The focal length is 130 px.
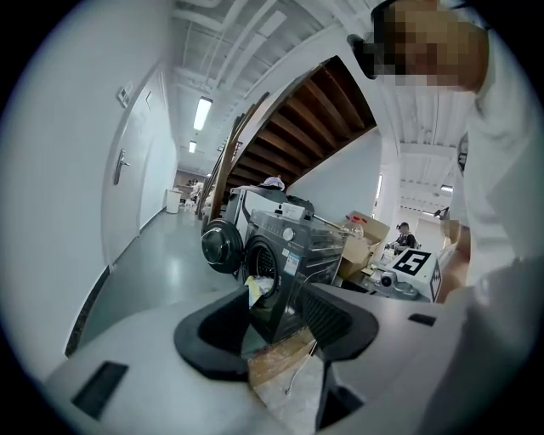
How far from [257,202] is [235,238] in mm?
459

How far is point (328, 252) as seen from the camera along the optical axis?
29.88 inches

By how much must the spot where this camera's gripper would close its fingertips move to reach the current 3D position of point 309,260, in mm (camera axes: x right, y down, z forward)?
(186, 167, 529)

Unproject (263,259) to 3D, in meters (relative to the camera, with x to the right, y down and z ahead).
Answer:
(-0.071, 0.332, 1.001)

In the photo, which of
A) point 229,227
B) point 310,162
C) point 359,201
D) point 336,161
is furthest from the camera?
point 310,162

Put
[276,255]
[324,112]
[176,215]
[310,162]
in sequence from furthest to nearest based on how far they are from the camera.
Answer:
[176,215] > [310,162] > [324,112] > [276,255]

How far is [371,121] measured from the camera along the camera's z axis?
139.8 cm

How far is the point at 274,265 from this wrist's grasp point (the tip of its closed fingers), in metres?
0.65

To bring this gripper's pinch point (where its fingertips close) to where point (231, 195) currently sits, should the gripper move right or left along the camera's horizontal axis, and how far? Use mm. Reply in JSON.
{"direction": "left", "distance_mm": 532}

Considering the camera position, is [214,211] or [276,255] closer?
[276,255]

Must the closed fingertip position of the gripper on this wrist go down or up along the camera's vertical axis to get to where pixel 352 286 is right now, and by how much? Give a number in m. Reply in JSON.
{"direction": "down", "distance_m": 0.411}

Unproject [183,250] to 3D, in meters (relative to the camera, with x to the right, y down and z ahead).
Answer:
(-1.385, 0.493, 1.716)

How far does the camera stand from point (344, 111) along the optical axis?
4.336 feet

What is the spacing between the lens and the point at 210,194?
2.51 metres

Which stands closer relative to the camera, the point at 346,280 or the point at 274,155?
the point at 346,280

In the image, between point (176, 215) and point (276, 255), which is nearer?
point (276, 255)

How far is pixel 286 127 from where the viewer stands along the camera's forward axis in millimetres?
1493

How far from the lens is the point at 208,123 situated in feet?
8.59

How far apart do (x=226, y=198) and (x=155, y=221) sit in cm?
198.7

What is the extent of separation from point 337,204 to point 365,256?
1.19 metres

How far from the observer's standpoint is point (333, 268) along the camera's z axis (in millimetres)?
880

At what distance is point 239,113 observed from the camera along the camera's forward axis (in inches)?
86.20

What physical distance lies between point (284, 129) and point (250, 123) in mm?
575

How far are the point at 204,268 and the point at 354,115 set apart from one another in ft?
9.45

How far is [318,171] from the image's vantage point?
87.12 inches

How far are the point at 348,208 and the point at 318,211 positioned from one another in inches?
20.43

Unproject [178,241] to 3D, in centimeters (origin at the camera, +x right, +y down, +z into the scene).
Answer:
(-166.4, 41.1, 193.5)
